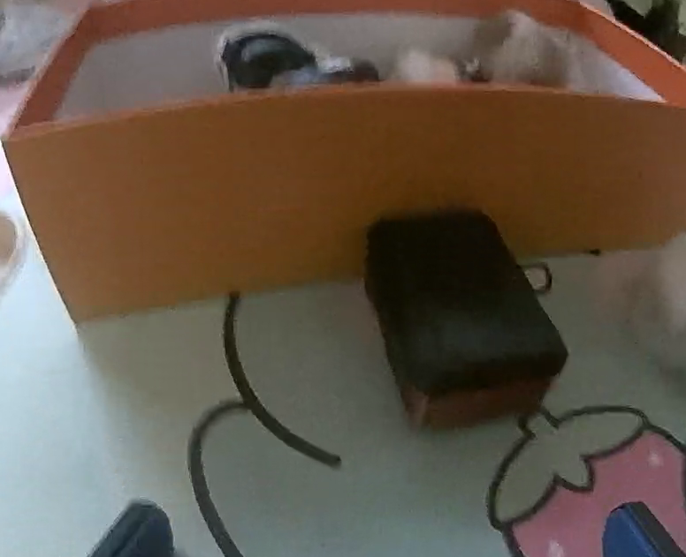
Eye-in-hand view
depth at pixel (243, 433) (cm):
12.9
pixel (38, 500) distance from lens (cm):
11.1
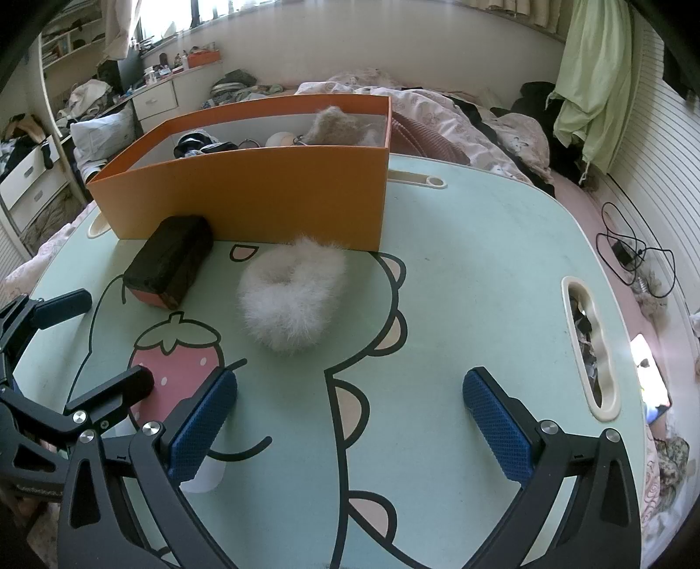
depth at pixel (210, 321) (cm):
12.9
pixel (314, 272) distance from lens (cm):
11.3
